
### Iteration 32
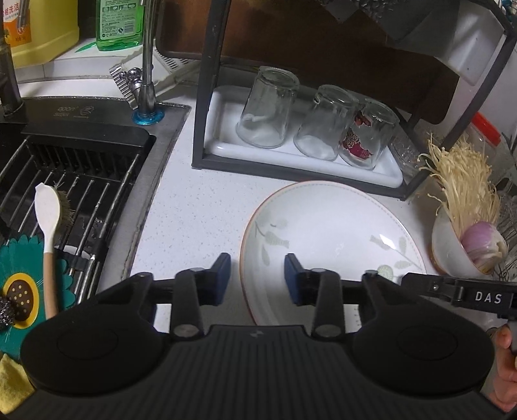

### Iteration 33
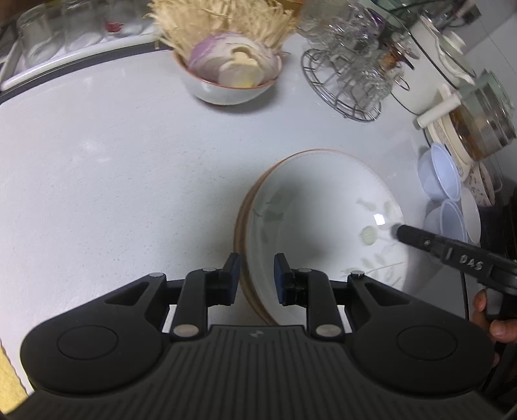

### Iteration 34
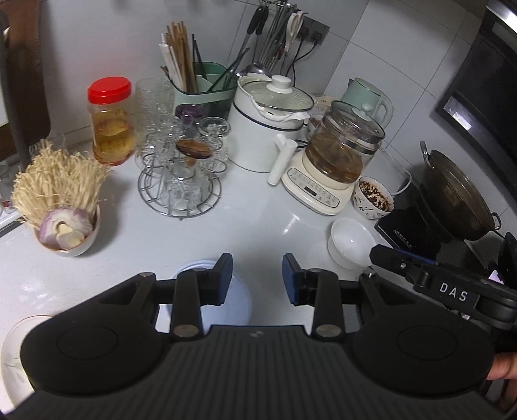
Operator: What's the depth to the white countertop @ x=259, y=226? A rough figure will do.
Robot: about 47 centimetres
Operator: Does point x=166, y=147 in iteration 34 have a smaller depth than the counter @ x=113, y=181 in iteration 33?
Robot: nope
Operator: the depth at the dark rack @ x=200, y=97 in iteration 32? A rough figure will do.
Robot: about 18 centimetres
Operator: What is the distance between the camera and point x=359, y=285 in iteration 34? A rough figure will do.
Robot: about 9 centimetres
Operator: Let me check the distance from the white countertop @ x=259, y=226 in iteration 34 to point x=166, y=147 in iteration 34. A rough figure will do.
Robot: about 23 centimetres
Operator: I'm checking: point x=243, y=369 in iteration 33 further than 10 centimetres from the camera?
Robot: nope
